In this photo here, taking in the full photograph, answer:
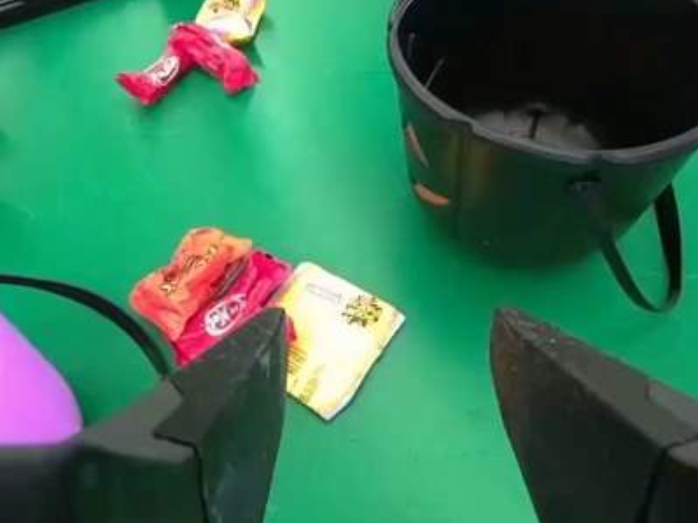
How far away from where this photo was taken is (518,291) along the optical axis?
0.358 metres

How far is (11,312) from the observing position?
0.378 metres

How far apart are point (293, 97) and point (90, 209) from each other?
183mm

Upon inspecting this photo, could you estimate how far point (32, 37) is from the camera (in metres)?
0.540

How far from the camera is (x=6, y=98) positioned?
1.621 ft

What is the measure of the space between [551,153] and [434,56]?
14.8 cm

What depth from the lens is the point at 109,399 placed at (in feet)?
1.122

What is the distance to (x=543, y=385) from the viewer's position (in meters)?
0.085

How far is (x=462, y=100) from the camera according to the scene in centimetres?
40.1

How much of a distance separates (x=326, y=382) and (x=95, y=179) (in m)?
0.252

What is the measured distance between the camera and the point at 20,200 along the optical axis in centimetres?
43.1

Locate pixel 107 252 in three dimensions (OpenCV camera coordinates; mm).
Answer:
(-172, -6, 398)

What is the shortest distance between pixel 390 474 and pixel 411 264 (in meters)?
0.132

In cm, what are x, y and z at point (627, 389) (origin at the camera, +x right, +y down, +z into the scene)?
(3.5, 1.6, 7.4)

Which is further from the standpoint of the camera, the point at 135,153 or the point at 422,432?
the point at 135,153

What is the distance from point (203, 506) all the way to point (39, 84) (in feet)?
1.784

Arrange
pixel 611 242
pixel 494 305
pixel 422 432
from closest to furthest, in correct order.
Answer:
pixel 611 242 < pixel 422 432 < pixel 494 305

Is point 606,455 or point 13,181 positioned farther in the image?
point 13,181

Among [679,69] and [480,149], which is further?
[679,69]

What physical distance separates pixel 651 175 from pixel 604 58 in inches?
5.56

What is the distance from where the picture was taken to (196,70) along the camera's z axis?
0.493 meters

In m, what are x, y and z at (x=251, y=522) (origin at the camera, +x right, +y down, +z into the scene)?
(-0.015, 0.039, 0.086)

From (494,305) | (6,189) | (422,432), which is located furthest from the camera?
(6,189)
